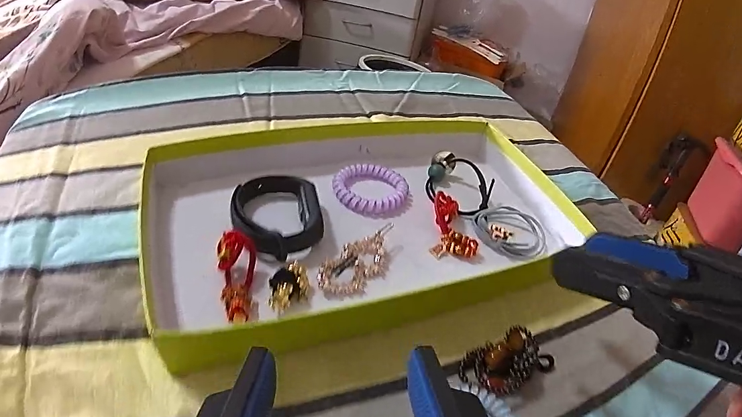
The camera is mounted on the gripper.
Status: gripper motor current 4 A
- Any idea how wide the object at pixel 350,275 is, in centimetres? Digits only.
= 2.5
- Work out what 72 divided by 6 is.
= 72 divided by 6 is 12.
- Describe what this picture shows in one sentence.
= A shallow white box with lime-green sides holds bracelets, hair ties and a black wristband on a striped cloth, with gripper parts at the edges and furniture behind.
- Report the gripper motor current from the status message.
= The gripper motor current is 4 A.
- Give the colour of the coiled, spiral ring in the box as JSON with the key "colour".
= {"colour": "purple"}
